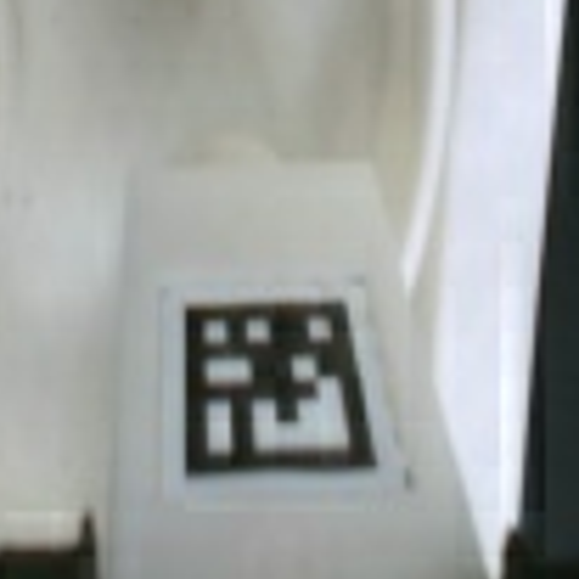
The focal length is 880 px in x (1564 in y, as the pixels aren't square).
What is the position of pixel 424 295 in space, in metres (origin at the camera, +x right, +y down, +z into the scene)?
(0.025, 0.000, 0.164)

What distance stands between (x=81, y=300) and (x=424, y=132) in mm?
64

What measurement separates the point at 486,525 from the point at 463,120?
43 mm

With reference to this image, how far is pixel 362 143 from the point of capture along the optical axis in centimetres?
16.6

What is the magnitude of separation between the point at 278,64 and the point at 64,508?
0.058 m

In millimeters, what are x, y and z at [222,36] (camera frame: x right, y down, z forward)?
(-12, -26, 159)

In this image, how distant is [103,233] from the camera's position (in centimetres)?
15.6

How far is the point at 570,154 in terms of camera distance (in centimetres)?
20.1

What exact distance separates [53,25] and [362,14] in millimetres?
56

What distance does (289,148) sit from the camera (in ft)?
0.538

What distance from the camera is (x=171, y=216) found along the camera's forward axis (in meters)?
0.119

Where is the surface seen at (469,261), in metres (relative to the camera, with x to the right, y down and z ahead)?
(0.032, -0.003, 0.160)

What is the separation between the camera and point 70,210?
0.505ft

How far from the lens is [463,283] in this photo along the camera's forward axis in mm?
161

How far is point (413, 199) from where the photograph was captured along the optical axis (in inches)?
6.37

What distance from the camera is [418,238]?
163mm

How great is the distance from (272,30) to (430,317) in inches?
1.61
